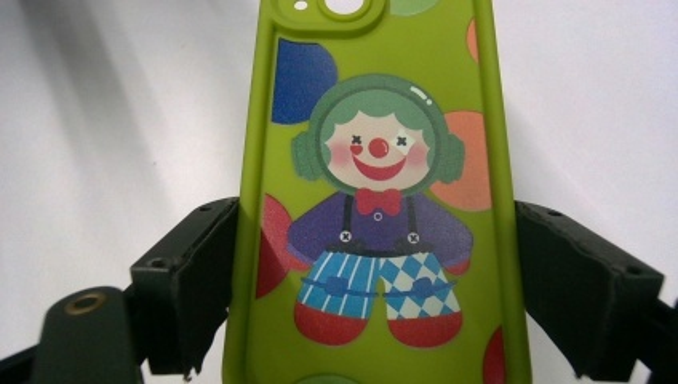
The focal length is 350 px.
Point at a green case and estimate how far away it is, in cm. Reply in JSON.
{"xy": [378, 295], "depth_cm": 7.7}
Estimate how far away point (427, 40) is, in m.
0.10
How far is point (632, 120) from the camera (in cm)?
17.3
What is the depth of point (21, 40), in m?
0.20
